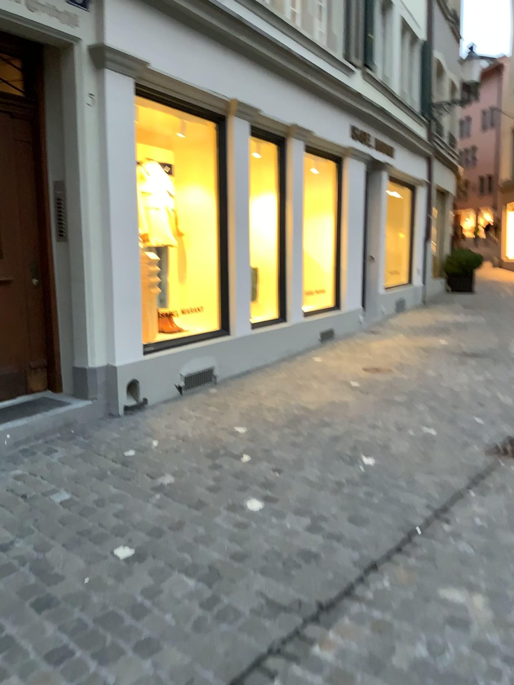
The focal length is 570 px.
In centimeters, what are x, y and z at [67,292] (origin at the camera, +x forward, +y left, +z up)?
(446, 148, 34)

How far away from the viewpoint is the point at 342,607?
2.17 m

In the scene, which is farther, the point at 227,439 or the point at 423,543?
the point at 227,439

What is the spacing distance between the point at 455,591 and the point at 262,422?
2.20m

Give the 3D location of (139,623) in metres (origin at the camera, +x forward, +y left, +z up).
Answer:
(2.06, 0.42, -1.05)

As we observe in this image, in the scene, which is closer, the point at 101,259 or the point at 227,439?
the point at 227,439

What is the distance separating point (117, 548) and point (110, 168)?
9.27 feet

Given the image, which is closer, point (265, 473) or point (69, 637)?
point (69, 637)

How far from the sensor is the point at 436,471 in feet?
11.3

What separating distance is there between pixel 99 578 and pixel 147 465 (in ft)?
3.82

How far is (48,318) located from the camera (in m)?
4.55

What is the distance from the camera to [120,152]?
4297 millimetres

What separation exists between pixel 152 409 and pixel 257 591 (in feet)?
8.32

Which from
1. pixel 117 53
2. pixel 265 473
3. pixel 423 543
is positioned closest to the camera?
pixel 423 543

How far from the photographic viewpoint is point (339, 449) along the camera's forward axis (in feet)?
12.4

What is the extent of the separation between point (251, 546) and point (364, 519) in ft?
2.03

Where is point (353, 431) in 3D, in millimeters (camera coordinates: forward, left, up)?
(4133, -709, -698)

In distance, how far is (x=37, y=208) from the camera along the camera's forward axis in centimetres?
443

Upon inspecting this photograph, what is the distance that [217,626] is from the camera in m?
2.06

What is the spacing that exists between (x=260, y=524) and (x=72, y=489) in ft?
3.61

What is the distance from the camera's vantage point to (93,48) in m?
4.10

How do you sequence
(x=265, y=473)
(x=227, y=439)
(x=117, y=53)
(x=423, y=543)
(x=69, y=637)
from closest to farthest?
(x=69, y=637)
(x=423, y=543)
(x=265, y=473)
(x=227, y=439)
(x=117, y=53)

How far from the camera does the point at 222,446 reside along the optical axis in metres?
3.79
